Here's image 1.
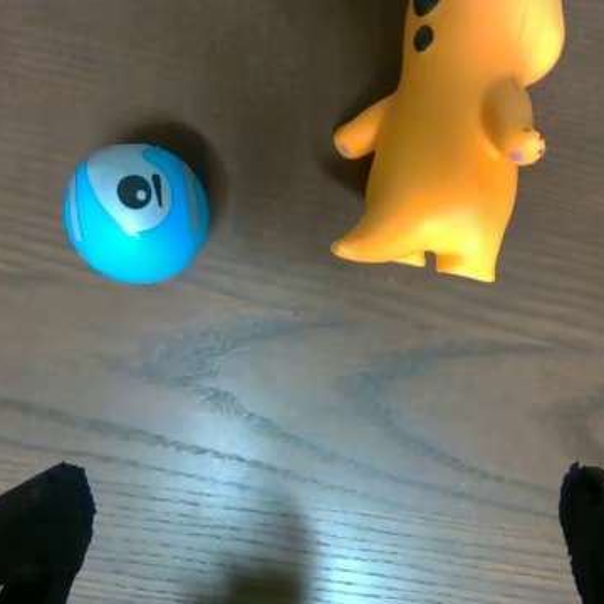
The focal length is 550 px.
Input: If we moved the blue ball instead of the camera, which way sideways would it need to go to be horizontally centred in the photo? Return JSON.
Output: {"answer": "right"}
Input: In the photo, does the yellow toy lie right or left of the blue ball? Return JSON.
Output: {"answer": "right"}
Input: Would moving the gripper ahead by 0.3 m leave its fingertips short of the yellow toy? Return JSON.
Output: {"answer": false}
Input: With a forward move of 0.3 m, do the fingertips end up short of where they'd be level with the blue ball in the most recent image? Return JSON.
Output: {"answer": false}
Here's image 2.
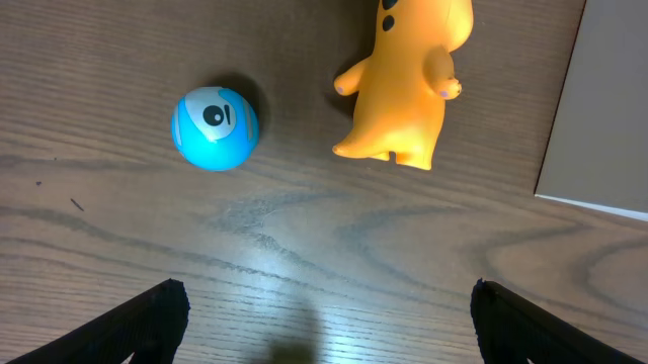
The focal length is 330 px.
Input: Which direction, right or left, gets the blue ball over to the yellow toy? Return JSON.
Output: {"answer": "right"}
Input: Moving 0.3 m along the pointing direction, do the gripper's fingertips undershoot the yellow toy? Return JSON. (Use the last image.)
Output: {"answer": false}
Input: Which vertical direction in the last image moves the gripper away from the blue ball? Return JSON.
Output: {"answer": "down"}
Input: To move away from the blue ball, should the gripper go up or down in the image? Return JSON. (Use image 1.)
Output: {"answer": "down"}
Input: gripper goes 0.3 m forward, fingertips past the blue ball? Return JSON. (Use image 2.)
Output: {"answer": true}
